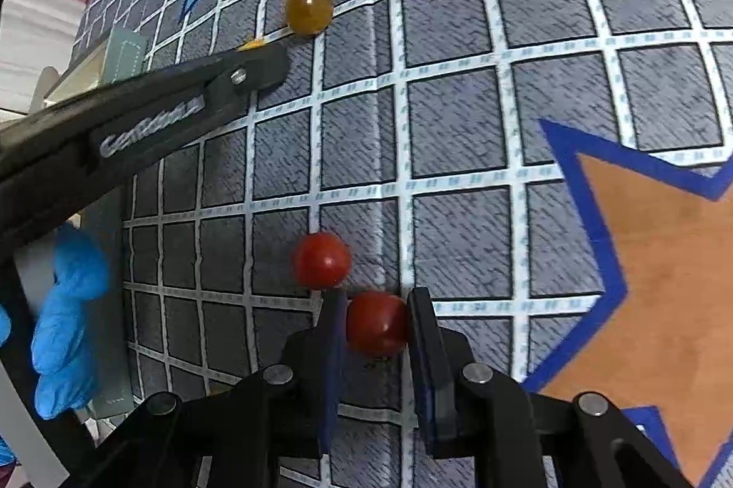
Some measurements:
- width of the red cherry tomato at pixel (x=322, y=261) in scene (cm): 2.1
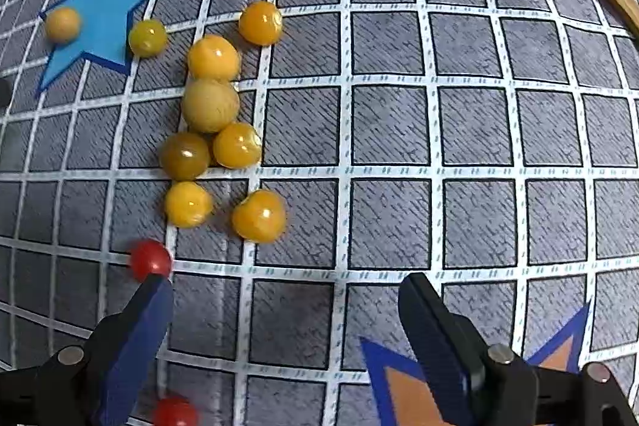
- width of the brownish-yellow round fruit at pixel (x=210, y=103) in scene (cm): 2.4
